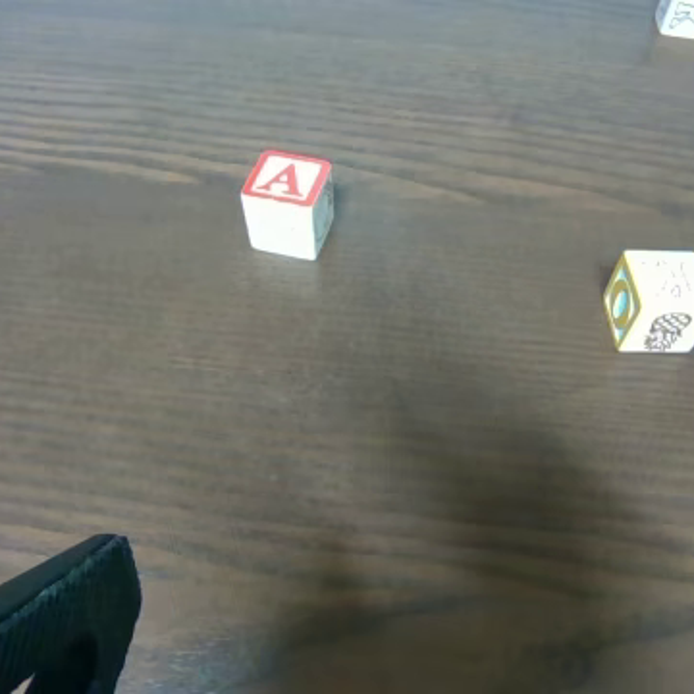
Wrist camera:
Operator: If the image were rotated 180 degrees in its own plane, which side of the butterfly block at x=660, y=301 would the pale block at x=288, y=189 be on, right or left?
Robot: right
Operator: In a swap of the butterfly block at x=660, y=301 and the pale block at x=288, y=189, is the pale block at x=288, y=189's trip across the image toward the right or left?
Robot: right
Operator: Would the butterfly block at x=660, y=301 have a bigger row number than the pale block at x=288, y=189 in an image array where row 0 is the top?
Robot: yes
